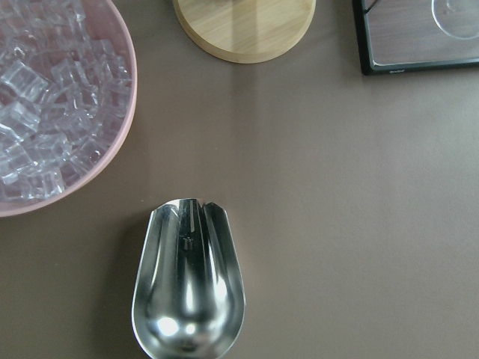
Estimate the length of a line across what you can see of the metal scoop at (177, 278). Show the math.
Real size ≈ 9.4 cm
Opposite edges: (137, 278), (241, 278)
Size in pixels = 241 − 137 = 104 px
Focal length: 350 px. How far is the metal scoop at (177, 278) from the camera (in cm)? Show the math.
Depth = focal length × real size / size in pixels = 350 × 9.4 / 104 = 31.6 cm
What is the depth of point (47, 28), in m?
0.310
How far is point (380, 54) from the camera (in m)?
0.384
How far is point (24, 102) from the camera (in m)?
0.316
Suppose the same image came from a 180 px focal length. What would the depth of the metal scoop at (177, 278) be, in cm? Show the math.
Depth = focal length × real size / size in pixels = 180 × 9.4 / 104 = 16.3 cm
